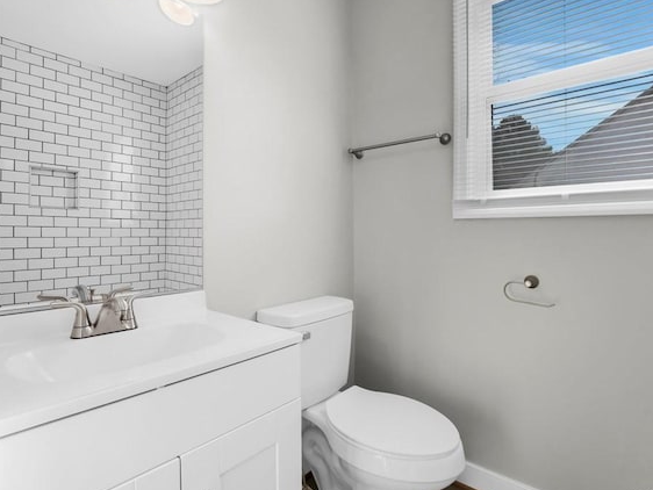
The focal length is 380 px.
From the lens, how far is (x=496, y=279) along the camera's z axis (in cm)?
155

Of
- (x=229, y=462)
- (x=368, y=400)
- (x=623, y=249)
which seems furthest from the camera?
(x=368, y=400)

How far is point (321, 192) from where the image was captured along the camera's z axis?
185 cm

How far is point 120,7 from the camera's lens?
3.81 feet

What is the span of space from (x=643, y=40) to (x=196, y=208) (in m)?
1.61

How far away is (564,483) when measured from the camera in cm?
142

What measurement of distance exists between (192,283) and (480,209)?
45.6 inches

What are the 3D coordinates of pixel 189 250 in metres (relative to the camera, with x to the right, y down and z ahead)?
(-0.47, 0.02, 1.34)

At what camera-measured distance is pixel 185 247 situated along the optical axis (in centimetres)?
133

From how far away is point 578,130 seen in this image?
1369 millimetres

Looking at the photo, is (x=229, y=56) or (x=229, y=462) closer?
(x=229, y=462)

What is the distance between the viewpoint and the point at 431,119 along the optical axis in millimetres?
1715

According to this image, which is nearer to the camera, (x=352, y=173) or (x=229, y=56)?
(x=229, y=56)

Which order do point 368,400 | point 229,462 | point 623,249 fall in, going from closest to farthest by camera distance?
point 229,462 < point 623,249 < point 368,400

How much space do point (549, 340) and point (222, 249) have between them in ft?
4.18

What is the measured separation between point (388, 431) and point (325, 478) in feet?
1.39

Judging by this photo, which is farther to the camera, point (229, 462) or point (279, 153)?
point (279, 153)

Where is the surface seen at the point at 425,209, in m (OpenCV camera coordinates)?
(0.46, -0.16, 1.75)

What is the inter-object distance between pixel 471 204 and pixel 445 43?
0.73m

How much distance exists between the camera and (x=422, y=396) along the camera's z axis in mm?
1800

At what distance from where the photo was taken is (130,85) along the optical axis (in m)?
1.18

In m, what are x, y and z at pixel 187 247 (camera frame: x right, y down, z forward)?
(-0.48, 0.01, 1.34)

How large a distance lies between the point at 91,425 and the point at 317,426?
100 cm
